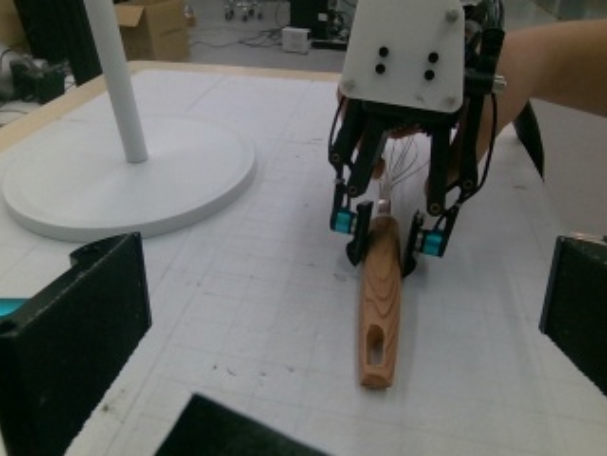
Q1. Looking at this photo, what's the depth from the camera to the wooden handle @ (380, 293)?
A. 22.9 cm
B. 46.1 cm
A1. A

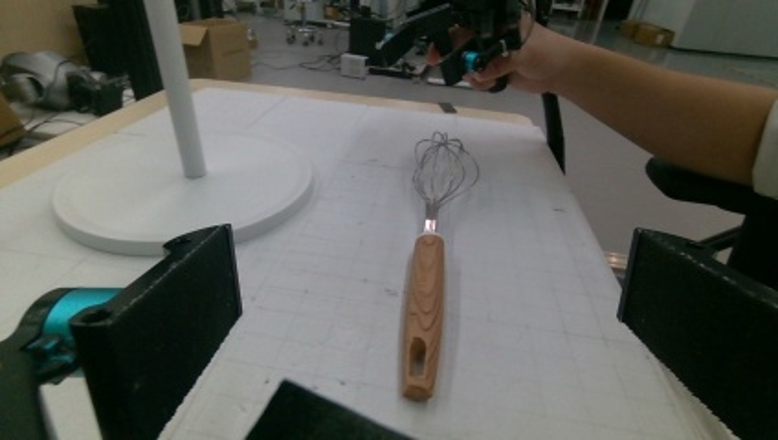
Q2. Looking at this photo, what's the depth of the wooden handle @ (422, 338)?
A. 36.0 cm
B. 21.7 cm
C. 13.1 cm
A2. B

